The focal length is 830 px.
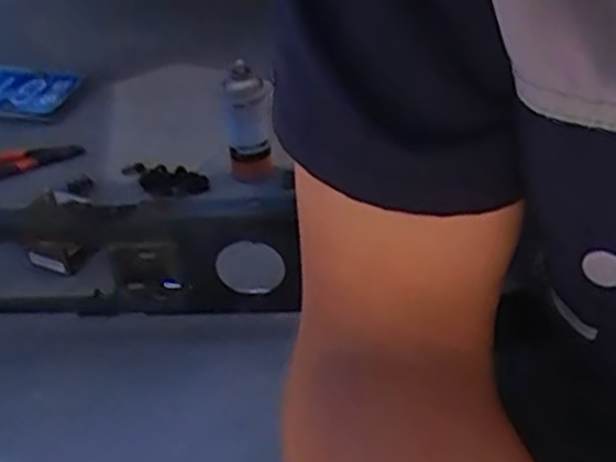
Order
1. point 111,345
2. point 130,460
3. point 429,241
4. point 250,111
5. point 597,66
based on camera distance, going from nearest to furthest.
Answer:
1. point 597,66
2. point 429,241
3. point 130,460
4. point 111,345
5. point 250,111

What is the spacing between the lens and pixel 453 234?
0.274 meters

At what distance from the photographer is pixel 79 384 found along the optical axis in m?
0.956

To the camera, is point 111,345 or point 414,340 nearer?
point 414,340

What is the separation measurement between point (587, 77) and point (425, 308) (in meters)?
0.091

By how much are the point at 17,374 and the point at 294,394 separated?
0.767 meters

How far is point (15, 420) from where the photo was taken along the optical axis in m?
0.937

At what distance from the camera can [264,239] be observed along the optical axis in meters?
0.930

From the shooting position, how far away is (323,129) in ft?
0.932

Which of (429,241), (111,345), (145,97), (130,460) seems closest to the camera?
(429,241)

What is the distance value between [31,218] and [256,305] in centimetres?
37.7

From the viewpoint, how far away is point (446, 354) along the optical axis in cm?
28.1

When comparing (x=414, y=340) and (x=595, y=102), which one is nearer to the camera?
(x=595, y=102)

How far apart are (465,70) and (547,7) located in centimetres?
3.4

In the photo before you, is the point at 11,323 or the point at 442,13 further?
the point at 11,323

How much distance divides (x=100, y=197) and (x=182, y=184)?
0.122 metres

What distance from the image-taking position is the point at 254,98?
117.5 cm

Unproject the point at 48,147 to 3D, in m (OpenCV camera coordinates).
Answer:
(-0.401, -0.129, 1.282)

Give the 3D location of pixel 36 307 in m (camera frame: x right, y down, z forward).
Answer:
(-0.352, 0.099, 1.074)

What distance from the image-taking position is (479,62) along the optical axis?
0.834 ft

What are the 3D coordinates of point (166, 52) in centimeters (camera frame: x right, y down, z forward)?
(-27.1, -34.2, 158.3)

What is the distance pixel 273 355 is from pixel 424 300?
67.9 cm

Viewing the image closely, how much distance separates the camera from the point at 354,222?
28.3 centimetres
